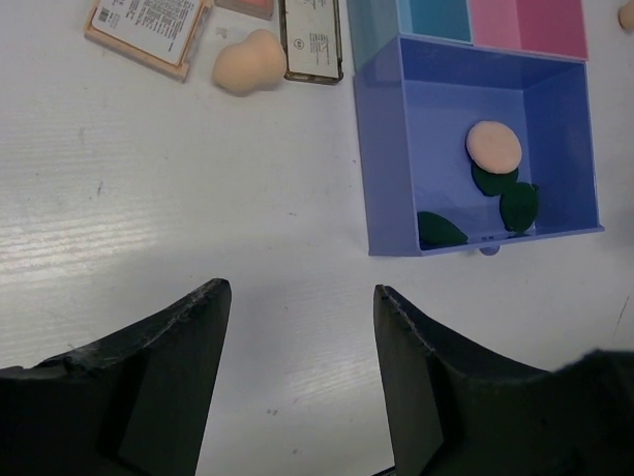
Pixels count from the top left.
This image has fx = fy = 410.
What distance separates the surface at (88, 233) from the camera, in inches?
10.8 inches
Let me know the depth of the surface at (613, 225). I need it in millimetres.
522 millimetres
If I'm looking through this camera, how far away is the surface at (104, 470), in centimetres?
6.8 centimetres
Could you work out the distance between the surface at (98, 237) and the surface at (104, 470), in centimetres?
24.2 centimetres
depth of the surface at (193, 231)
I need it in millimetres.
305 millimetres
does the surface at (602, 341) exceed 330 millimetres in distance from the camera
Yes
